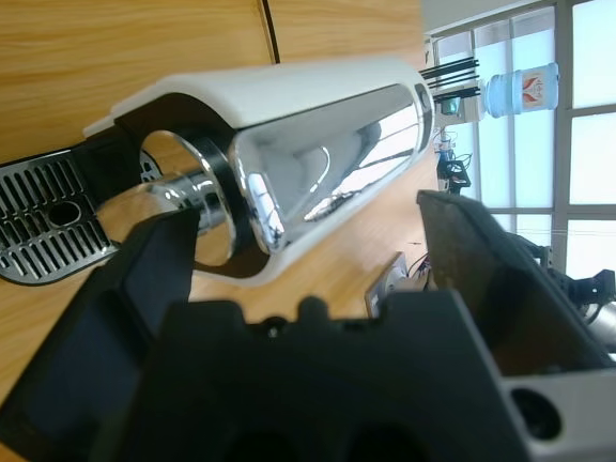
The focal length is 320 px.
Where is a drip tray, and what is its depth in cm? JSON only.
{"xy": [30, 220], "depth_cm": 21.1}
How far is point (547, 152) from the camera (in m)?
3.047
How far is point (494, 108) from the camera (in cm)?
259.6
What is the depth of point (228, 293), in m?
0.376
